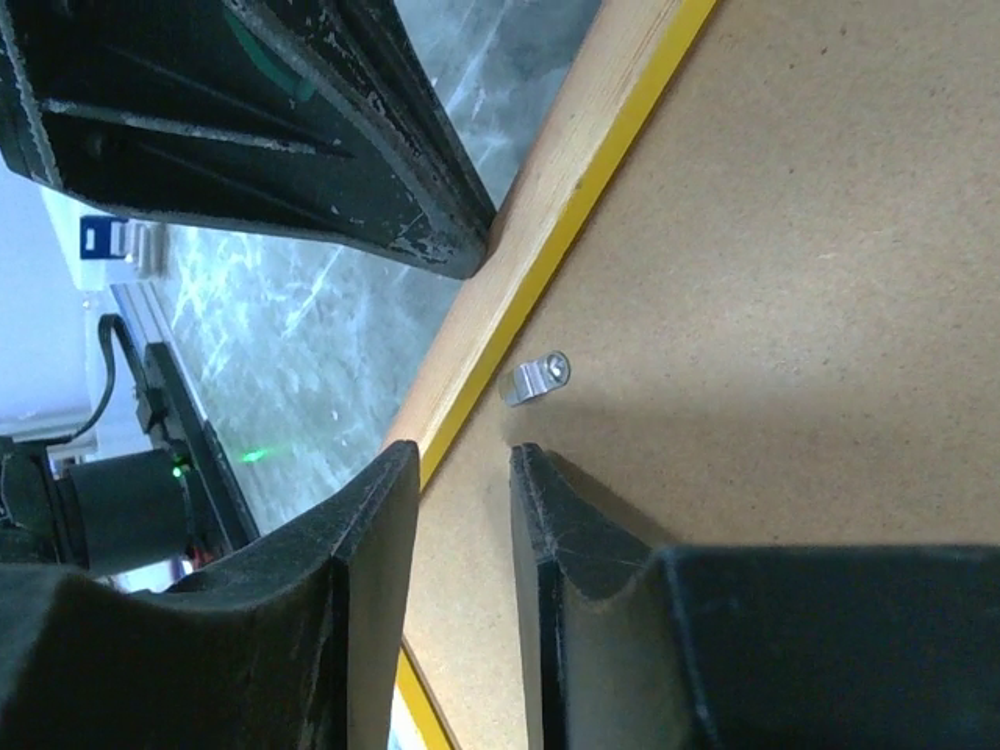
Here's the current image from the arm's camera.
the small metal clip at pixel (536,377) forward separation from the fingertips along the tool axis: 1.3 centimeters
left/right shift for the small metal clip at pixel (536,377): right 1.5 centimeters
